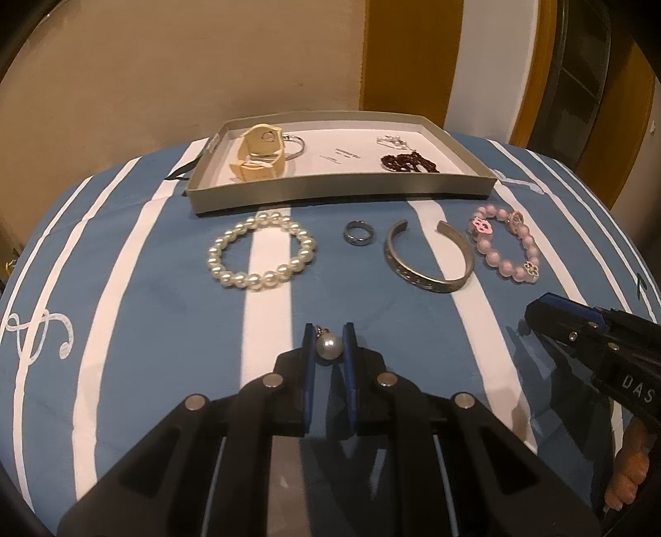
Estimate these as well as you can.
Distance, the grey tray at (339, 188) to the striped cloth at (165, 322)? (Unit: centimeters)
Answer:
Around 16.4 cm
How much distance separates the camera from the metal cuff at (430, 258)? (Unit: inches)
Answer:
Around 6.8 in
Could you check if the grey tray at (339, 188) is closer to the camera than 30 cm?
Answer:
Yes
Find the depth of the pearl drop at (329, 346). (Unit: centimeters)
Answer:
Around 12.0 cm
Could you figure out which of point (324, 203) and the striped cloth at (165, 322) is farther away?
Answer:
Point (324, 203)
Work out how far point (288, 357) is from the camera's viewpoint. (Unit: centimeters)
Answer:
Around 9.7 cm
